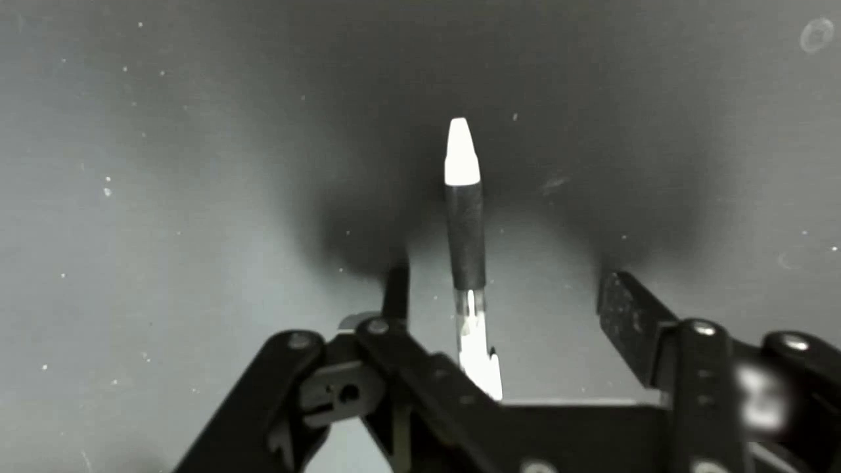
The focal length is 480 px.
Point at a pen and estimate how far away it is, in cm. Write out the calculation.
Pixel: (462, 176)
Endpoints: (450, 261), (484, 258)
Span in the image = √((484 − 450)² + (261 − 258)²) = 34 px
Actual span ≈ 1.1 cm
Depth = focal length × actual span / span in the image = 480 × 1.1 / 34 = 15.5 cm
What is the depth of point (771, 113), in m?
0.16
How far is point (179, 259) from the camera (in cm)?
15.8
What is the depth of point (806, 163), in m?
0.16
